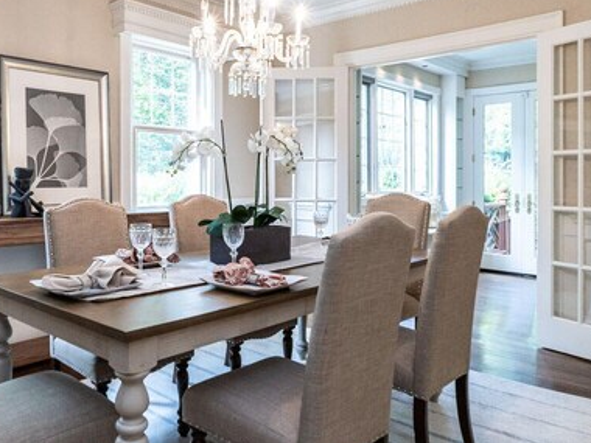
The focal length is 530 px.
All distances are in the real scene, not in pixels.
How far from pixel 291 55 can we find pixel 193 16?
6.94ft

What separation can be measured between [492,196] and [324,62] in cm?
323

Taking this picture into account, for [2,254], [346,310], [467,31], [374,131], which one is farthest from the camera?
[374,131]

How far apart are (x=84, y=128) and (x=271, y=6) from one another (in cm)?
184

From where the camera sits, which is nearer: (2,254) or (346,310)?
(346,310)

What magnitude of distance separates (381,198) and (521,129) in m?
4.23

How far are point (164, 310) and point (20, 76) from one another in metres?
2.39

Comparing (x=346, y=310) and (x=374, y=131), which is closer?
(x=346, y=310)

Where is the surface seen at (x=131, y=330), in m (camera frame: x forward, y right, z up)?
(1.37, -0.42, -0.28)

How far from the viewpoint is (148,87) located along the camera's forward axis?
4088 millimetres

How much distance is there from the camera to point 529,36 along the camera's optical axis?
3.84 meters

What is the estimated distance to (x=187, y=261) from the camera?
7.99 feet

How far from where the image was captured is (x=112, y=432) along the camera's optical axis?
1587 millimetres

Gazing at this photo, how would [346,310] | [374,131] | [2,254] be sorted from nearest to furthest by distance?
[346,310] < [2,254] < [374,131]

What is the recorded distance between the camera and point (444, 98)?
22.8 feet

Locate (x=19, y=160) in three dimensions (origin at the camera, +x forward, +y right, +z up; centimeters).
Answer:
(317, -174, 38)

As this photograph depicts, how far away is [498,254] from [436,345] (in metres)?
5.11

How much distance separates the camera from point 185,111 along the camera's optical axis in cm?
441

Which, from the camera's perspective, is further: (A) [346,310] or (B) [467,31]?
(B) [467,31]

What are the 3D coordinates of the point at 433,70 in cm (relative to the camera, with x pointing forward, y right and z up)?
(661, 165, 185)

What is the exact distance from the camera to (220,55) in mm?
2545

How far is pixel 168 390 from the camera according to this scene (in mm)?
2851

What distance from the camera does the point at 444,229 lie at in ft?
6.43
